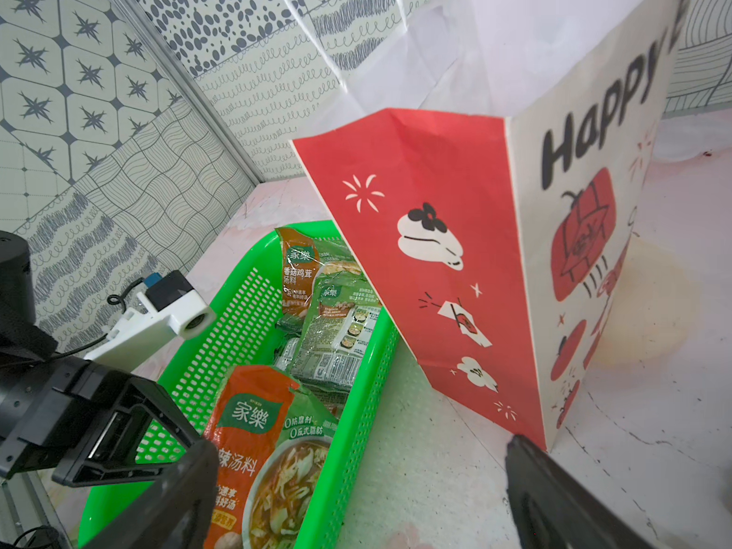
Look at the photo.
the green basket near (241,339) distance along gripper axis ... 28.5 centimeters
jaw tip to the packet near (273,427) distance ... 16.7 centimeters
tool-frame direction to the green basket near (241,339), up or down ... down
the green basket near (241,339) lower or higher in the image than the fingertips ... higher
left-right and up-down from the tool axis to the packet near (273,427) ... left 6.5 centimeters, down 11.5 centimeters
